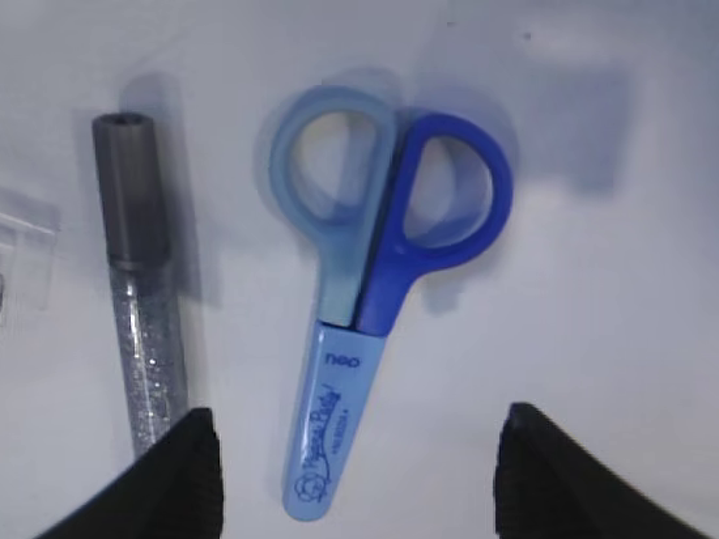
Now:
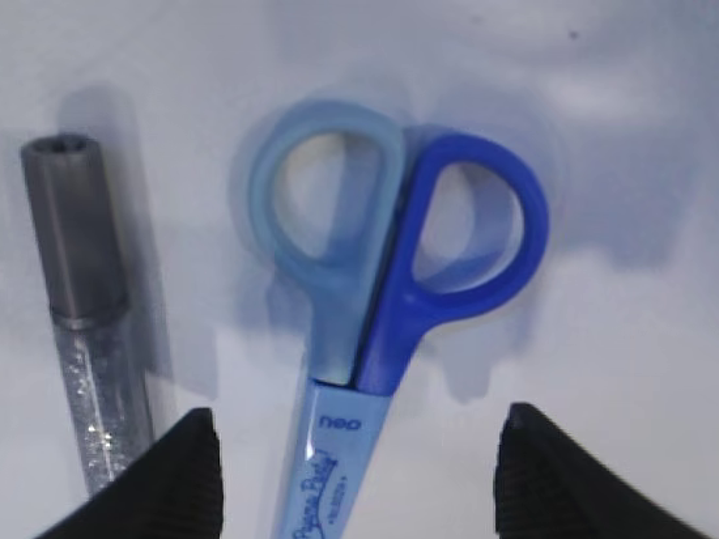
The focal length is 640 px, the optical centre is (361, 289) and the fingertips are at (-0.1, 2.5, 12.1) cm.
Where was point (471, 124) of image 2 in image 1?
[449, 106]
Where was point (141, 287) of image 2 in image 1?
[180, 242]
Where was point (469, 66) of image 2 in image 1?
[446, 58]
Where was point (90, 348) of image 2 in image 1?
[138, 288]
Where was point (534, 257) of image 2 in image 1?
[501, 216]
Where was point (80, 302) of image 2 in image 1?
[132, 248]
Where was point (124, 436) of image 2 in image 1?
[162, 367]
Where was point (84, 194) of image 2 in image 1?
[139, 159]
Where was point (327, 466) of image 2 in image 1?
[332, 399]
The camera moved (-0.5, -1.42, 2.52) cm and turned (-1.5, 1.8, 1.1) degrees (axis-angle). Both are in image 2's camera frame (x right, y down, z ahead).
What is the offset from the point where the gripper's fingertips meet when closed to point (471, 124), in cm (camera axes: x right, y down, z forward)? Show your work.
In image 1: (449, 106)
Lens distortion: small
Corrected for the turn = (449, 106) rotated by (1.5, -1.8, -1.1) degrees = (426, 87)
Shift in x = 426 − 471 = -45 px
Pixels from centre = 426 − 361 = 65 px
Depth = (focal length × move right − pixels from centre × move ahead) ÷ shift = (640 × (-0.5) − 65 × 2.52) ÷ (-45) = (-320 − 163.8) ÷ (-45) = -483.8 ÷ (-45) = 10.8 cm
Right of the camera = (x − centre x) × depth ÷ focal length = (471 − 361) × 10.8 ÷ 640 = 1.9 cm
Down from the camera = (y − centre y) × depth ÷ focal length = (124 − 289) × 10.8 ÷ 640 = -2.8 cm
From the fingertips = (right, down, depth) − fingertips = (1.9, -2.8, 10.8) − (-0.1, 2.5, 12.1) = (2.0, -5.3, -1.3) cm
Between the fingers? no
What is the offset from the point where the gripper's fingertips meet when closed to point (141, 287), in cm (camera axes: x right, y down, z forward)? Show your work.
In image 1: (180, 242)
Lens distortion: small
Corrected for the turn = (180, 242) rotated by (1.5, -1.8, -1.1) degrees = (157, 228)
Shift in y = 228 − 287 = -59 px
Pixels from centre = 228 − 289 = -61 px
Depth = (focal length × move down − pixels from centre × move ahead) ÷ shift = (640 × (-1.42) − (-61) × 2.52) ÷ (-59) = (-908.8 − (-153.72)) ÷ (-59) = -755.08 ÷ (-59) = 12.8 cm
Right of the camera = (x − centre x) × depth ÷ focal length = (141 − 361) × 12.8 ÷ 640 = -4.4 cm
Down from the camera = (y − centre y) × depth ÷ focal length = (287 − 289) × 12.8 ÷ 640 = 0.0 cm
From the fingertips = (right, down, depth) − fingertips = (-4.4, 0.0, 12.8) − (-0.1, 2.5, 12.1) = (-4.3, -2.5, 0.7) cm
Between the fingers? no
